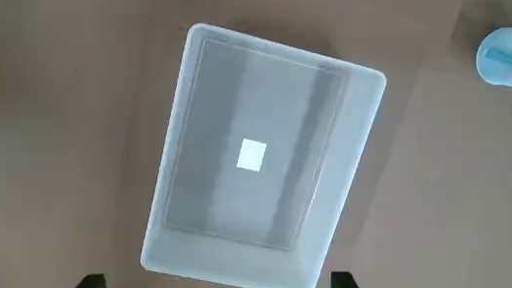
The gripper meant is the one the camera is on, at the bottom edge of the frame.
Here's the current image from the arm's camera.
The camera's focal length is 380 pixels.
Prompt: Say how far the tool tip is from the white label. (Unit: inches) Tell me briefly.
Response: That's about 16.5 inches.

